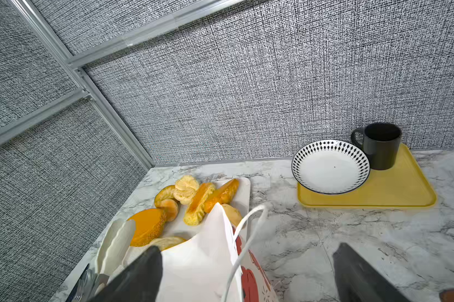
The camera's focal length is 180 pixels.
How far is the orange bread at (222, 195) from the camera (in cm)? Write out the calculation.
Real size ≈ 13.0 cm
Opposite edges: (203, 209), (238, 185)
Size in pixels = √((238 − 203)² + (209 − 185)²) = 42 px
Depth = focal length × real size ÷ size in pixels = 180 × 13.0 ÷ 42 = 55.7 cm
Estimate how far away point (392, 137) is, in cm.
50.1
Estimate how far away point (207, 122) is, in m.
0.687
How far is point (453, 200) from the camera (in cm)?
41.9
